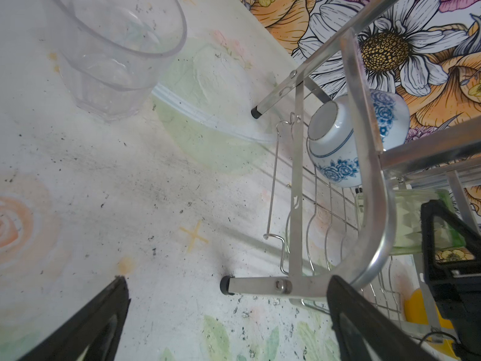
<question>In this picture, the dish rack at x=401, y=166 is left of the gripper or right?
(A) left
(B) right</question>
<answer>(B) right</answer>
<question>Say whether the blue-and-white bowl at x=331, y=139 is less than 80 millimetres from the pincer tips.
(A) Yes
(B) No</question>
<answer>(B) No</answer>
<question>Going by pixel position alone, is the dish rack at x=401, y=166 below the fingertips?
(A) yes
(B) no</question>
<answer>(B) no</answer>
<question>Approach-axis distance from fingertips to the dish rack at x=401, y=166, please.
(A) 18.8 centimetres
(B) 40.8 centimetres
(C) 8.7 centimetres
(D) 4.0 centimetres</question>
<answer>(D) 4.0 centimetres</answer>
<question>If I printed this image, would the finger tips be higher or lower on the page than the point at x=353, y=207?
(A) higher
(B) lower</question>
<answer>(B) lower</answer>
